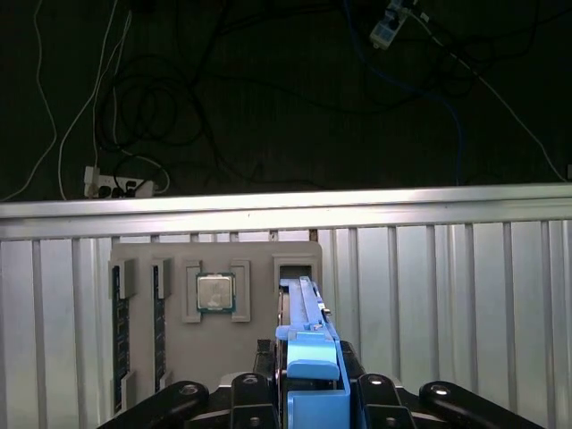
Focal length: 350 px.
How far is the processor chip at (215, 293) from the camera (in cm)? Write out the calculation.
True size ≈ 3.5 cm
Edges: (215, 274), (215, 311)
Size in the image = 311 - 274 = 37 px
Depth = focal length · true size / size in the image = 350 · 3.5 / 37 = 33.1 cm
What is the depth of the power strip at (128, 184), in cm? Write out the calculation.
True size ≈ 22.3 cm
Edges: (84, 181), (154, 187)
Size in the image = √((154 - 84)² + (187 - 181)²) = 70 px
Depth = focal length · true size / size in the image = 350 · 22.3 / 70 = 111.5 cm
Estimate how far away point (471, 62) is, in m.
1.197
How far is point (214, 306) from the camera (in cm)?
33.6
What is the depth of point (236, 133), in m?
1.179
